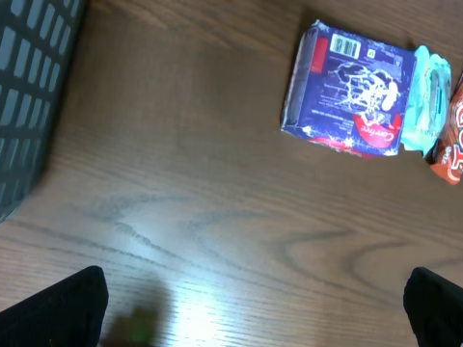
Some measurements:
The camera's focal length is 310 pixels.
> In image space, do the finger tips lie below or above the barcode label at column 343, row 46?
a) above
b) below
b)
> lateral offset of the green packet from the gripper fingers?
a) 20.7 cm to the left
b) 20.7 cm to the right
b)
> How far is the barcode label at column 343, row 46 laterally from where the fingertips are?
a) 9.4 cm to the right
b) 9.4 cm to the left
a)
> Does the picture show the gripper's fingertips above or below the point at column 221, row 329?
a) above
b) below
a)
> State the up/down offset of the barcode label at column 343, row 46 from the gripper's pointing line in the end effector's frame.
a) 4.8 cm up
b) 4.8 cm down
a)
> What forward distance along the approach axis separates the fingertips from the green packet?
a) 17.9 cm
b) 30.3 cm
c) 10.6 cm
b)
